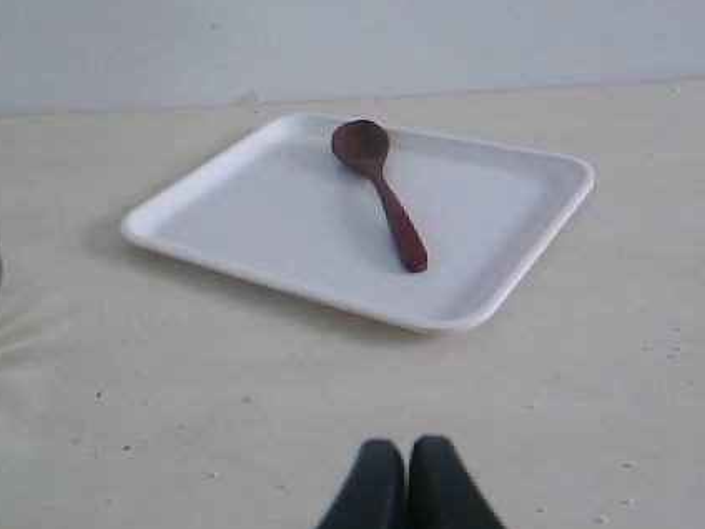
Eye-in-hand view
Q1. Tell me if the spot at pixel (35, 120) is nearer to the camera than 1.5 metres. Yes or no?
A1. Yes.

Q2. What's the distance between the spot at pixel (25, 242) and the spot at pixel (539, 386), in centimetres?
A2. 35 centimetres.

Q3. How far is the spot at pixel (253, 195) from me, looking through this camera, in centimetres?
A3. 56 centimetres.

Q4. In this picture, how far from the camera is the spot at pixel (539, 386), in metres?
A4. 0.38 metres.

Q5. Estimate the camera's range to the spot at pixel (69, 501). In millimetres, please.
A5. 361 millimetres.

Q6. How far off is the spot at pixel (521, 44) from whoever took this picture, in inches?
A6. 25 inches.

